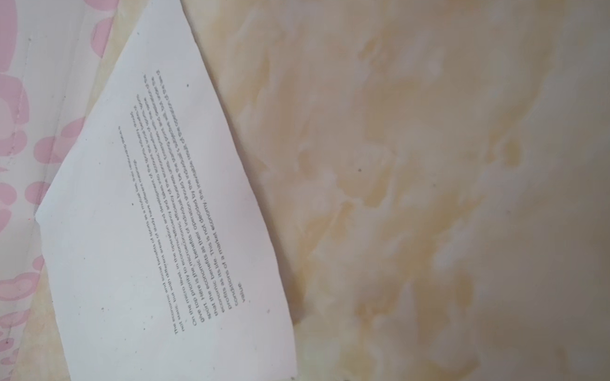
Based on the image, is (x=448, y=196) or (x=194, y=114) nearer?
(x=448, y=196)

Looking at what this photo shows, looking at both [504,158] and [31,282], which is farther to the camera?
[31,282]

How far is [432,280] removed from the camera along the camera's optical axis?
10.7cm

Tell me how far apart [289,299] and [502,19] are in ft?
0.36

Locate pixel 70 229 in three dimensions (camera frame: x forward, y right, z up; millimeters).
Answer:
(257, -218, -33)

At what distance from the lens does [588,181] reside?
0.09m

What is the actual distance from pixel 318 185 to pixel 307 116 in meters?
0.03

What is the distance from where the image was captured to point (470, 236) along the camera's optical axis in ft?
0.34

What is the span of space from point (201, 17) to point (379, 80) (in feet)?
0.34

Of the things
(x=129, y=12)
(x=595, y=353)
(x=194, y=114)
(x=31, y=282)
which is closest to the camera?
(x=595, y=353)

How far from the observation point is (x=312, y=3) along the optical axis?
5.16 inches

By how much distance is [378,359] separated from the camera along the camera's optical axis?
114 mm

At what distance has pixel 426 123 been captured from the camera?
0.11 m

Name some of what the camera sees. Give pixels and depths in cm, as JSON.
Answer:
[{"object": "text block", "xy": [140, 232], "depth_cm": 19.6}]

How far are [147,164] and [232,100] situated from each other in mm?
80

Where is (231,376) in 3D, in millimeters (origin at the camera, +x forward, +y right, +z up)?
(151, -38, -90)

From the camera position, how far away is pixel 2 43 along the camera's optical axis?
20.5cm

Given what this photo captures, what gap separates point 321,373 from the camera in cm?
12.5
